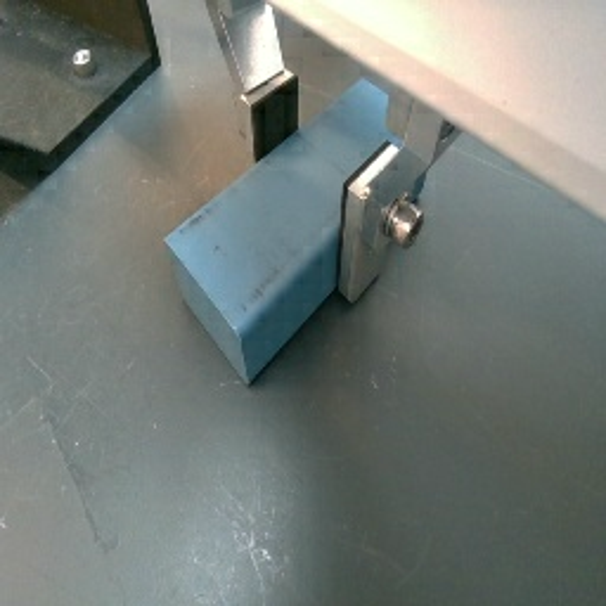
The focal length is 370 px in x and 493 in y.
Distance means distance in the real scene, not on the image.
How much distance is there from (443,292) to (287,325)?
0.205ft

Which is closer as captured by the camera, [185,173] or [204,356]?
[204,356]

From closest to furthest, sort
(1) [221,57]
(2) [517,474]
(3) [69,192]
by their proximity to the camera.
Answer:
1. (2) [517,474]
2. (3) [69,192]
3. (1) [221,57]

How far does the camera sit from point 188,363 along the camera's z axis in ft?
0.42

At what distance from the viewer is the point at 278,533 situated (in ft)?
0.35

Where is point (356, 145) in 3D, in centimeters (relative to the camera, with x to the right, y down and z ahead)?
(2.3, -4.6, 14.4)

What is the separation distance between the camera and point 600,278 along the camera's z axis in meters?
0.14

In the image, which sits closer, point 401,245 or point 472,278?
point 401,245

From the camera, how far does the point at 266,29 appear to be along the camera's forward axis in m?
0.13

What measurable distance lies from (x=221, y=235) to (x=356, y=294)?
2.01 inches

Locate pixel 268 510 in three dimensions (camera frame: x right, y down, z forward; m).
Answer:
(-0.008, 0.046, 0.109)

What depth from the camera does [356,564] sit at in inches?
4.05

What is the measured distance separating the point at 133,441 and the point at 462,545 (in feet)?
0.34

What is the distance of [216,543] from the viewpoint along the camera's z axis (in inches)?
4.13

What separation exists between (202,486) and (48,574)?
44mm

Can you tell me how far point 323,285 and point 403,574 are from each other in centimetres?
7.2

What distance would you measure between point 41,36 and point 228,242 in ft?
0.58

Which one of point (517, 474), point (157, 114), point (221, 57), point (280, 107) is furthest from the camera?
point (221, 57)

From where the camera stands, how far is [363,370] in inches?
5.05

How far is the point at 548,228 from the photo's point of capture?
157mm

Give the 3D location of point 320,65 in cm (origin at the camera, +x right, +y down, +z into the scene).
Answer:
(1.4, -10.1, 20.8)

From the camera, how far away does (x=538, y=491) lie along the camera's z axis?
0.11 metres

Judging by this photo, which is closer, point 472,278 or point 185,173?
point 472,278
